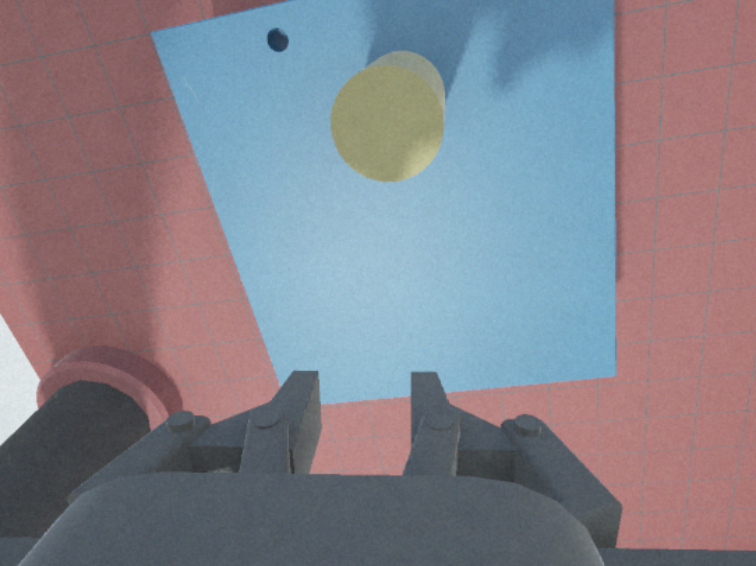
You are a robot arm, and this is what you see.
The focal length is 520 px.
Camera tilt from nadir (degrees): 29
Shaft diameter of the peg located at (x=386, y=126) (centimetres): 3.1
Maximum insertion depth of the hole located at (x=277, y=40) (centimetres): 1.0
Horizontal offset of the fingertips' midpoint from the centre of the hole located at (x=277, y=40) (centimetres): 8.2
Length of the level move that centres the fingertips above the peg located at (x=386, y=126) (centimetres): 4.8
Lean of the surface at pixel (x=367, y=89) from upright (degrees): 90
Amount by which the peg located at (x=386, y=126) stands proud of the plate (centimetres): 5.5
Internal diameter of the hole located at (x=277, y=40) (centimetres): 0.8
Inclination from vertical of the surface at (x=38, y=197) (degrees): 90
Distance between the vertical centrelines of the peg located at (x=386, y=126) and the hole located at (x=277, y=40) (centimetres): 4.9
